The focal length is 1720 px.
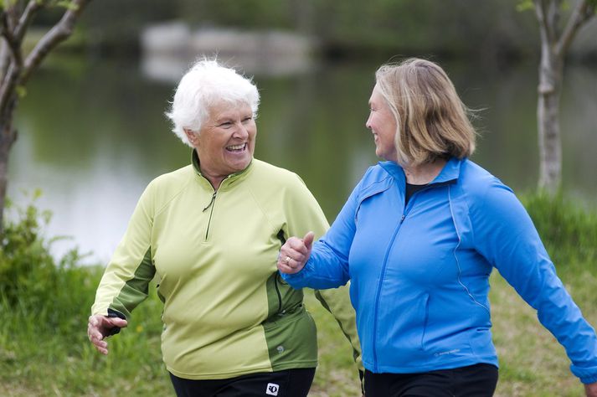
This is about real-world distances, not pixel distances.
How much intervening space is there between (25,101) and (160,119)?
6.75 m

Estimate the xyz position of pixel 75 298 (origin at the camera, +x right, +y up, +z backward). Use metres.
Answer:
(-1.36, -0.61, -10.48)

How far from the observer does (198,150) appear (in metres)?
6.21

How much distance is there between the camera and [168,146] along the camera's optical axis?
119ft

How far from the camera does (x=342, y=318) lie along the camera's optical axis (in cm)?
621

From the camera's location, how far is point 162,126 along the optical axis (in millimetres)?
43031

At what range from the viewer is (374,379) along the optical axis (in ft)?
18.2

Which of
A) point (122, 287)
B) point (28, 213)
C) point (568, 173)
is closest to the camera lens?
point (122, 287)

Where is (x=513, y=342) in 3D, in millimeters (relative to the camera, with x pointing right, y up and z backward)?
(1370, -920, -10953)

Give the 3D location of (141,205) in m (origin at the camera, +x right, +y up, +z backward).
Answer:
(-0.57, -0.03, -6.27)

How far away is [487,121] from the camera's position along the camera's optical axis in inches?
1784

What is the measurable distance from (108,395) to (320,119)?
1502 inches

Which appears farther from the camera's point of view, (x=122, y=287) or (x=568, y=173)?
(x=568, y=173)

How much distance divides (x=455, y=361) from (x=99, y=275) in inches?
268

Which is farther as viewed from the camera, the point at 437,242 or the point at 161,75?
the point at 161,75

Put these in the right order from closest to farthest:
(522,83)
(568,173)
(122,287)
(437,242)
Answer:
1. (437,242)
2. (122,287)
3. (568,173)
4. (522,83)

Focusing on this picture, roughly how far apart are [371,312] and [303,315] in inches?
35.1

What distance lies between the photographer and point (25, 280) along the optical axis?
1028 cm

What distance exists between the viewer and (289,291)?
6.14m

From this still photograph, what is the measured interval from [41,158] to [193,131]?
86.3 feet

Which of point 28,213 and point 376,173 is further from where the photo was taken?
point 28,213

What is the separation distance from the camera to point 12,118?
10.7 meters

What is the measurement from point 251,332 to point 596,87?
62157 mm
